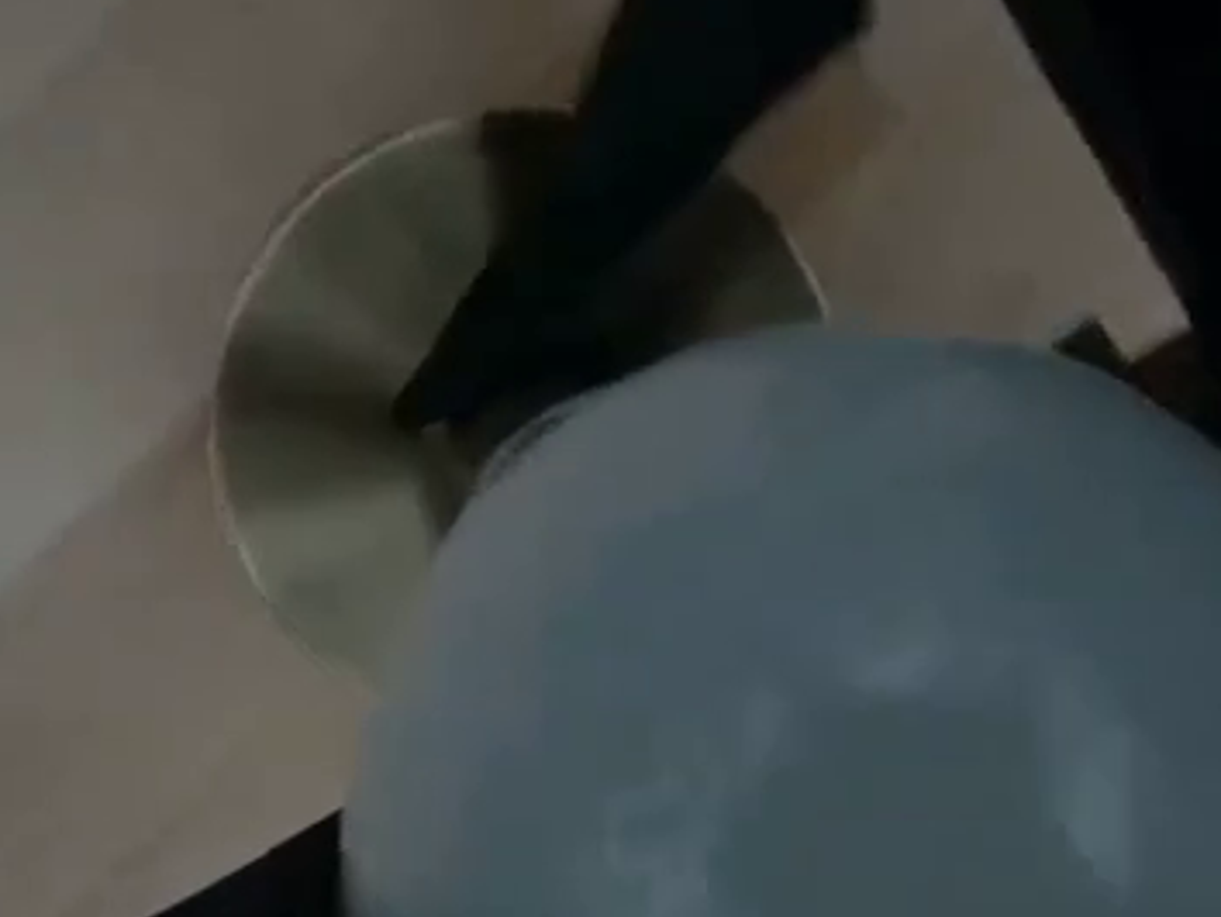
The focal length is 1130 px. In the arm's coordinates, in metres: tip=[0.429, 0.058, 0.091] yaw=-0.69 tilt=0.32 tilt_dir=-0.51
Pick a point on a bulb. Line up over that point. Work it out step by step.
Bulb: pixel (881, 767)
Going straight down, the gripper lands at: (819, 755)
Gap right in the picture ≈ -0.014 m (as if seen from straight overhead; perspective puts the point's pixel right of the landing spot)
Gap up in the picture ≈ 0.021 m
Picture right, in the arm's axes = (cos(yaw), sin(yaw)) = (cos(-0.69), sin(-0.69)) = (0.771, -0.637)
Picture up, in the arm's axes = (-sin(yaw), cos(yaw)) = (0.637, 0.771)
Move = gap right · picture right + gap up · picture up = -0.014 · (0.771, -0.637) + 0.021 · (0.637, 0.771) = (0.003, 0.025) m
Goal = tip + move = (0.429, 0.058) + (0.003, 0.025) = (0.432, 0.083) m
Distance to move = √(0.003² + 0.025²) = 0.025 m
Already lined up (within 0.02 m)? 0.025 ≥ 0.02, so no
